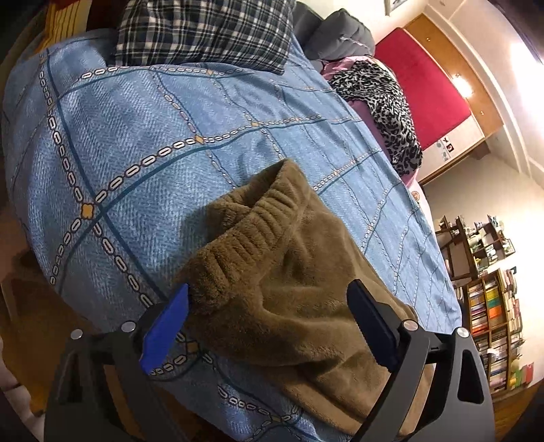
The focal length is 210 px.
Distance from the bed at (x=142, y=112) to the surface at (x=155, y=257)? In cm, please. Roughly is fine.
13 centimeters

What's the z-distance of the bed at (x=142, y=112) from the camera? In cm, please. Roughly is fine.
14 centimeters

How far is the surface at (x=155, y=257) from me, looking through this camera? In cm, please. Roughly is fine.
13 centimeters

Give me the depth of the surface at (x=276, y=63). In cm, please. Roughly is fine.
39 centimeters

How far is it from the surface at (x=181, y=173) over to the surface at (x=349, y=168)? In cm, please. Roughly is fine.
39 centimeters

